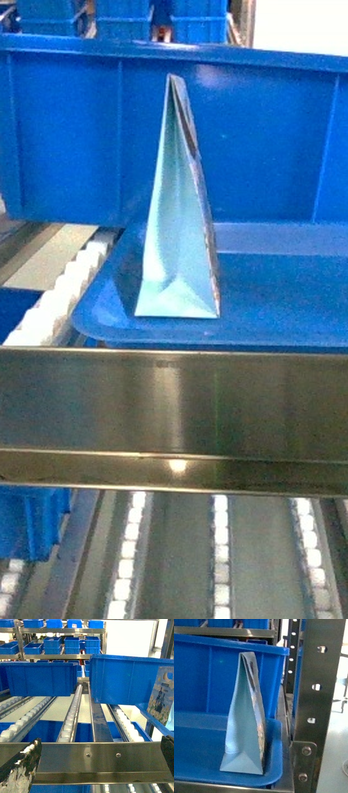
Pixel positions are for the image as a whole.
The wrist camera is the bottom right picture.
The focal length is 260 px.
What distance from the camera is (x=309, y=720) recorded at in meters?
0.373

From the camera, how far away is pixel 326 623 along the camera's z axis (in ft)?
1.057

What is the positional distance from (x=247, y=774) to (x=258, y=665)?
0.227 meters

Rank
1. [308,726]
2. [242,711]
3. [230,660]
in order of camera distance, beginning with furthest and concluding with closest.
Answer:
1. [230,660]
2. [308,726]
3. [242,711]

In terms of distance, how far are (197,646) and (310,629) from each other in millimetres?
238

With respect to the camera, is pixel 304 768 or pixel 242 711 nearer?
pixel 242 711

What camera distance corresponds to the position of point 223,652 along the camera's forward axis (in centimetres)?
48.3

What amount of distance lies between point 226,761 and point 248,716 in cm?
6.7

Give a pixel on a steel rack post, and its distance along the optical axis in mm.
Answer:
(316, 695), 358 mm

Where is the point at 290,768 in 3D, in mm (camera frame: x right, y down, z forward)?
(37, 78, 312)

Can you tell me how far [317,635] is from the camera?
0.328 m

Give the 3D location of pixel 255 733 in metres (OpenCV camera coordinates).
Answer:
(-0.007, 0.034, 0.313)

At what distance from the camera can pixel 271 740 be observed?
1.381 ft

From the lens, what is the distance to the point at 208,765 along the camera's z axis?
1.139 ft

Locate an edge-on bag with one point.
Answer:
[247, 720]

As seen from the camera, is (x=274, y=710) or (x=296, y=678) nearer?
(x=296, y=678)

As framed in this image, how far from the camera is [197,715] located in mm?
499

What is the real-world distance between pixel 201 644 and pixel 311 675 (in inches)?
9.20

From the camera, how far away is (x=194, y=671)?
0.494m
